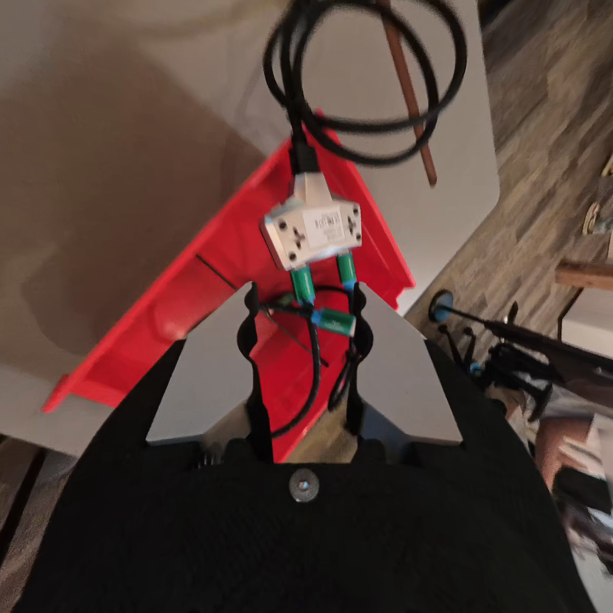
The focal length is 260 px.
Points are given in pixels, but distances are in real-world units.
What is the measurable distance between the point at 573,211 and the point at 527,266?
832mm

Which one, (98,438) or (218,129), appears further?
(218,129)

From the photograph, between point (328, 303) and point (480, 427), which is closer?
point (480, 427)

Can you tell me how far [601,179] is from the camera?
104.69 inches

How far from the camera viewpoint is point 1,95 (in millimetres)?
180

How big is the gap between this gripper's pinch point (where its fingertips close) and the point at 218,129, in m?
0.206

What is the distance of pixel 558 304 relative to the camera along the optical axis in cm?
311.2

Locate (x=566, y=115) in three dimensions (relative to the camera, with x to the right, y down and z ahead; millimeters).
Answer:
(1956, -1442, 1937)

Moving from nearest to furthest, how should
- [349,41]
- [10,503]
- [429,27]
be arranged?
[349,41] < [429,27] < [10,503]

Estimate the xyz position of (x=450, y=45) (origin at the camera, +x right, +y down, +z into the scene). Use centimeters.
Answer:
(20.2, -36.5, 36.0)

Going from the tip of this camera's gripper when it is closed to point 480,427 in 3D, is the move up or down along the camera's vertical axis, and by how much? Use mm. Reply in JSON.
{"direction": "down", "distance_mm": 43}

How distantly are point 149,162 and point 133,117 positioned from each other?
3.4 centimetres

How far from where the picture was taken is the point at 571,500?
2.432 m

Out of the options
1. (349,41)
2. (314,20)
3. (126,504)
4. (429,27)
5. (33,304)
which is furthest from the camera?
(429,27)

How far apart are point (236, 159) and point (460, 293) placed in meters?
2.049

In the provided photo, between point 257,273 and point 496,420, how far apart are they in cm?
27.6

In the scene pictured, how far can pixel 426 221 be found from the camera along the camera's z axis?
1.454 ft

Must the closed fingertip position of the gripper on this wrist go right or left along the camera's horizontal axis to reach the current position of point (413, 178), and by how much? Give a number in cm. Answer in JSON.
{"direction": "right", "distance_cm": 16.6}

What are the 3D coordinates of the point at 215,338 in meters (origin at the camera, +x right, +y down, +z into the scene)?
(-0.033, 0.012, 0.093)

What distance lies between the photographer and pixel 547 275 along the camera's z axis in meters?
2.677

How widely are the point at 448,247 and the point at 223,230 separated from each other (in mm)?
425

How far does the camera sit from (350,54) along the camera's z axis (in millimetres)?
294

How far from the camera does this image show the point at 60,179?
0.678 ft

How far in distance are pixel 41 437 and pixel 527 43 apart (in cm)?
256.3

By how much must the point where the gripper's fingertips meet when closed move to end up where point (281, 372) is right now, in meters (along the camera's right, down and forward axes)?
(-0.035, 0.106, 0.205)

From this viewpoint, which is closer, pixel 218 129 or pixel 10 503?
pixel 218 129

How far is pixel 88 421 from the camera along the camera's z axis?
0.266m
